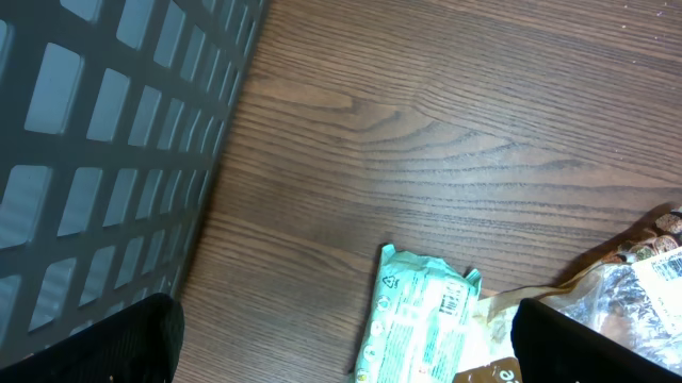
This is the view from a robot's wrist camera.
From the spot where the gripper fingertips meet, where is the teal packet? I want three numbers in centimetres, along the camera axes x right, y forward, z up. (6.2, 16.2, -4.5)
